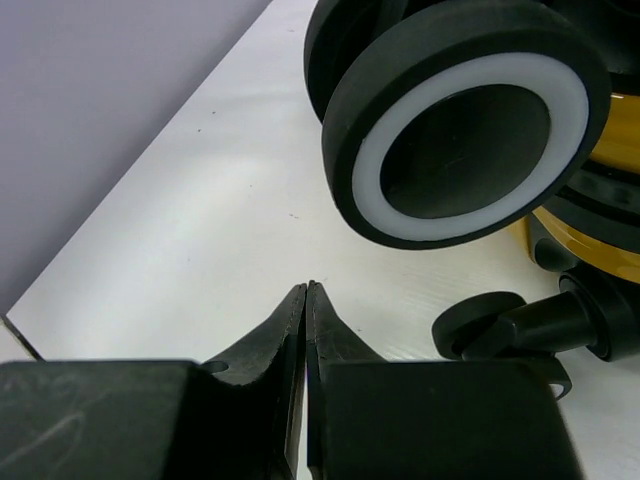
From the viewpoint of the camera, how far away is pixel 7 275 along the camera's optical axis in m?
0.541

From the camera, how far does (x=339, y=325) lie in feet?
0.335

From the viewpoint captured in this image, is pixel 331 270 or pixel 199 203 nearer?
pixel 331 270

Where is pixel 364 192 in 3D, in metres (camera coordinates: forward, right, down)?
(0.102, 0.011, -0.013)

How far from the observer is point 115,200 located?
568 millimetres

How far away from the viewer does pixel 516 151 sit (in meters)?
0.101

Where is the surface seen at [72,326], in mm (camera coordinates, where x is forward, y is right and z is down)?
(433, -276, 92)

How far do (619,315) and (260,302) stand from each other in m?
0.243

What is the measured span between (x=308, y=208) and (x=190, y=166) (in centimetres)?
23.3

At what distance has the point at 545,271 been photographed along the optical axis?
24.3cm

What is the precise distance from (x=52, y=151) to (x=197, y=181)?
24.0 centimetres

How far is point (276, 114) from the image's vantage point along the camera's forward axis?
501 millimetres

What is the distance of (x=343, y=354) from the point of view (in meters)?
0.082

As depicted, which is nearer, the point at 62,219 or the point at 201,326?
the point at 201,326

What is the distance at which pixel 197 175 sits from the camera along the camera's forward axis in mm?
502

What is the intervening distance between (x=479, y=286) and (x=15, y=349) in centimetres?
50.5

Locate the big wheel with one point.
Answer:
(460, 130)
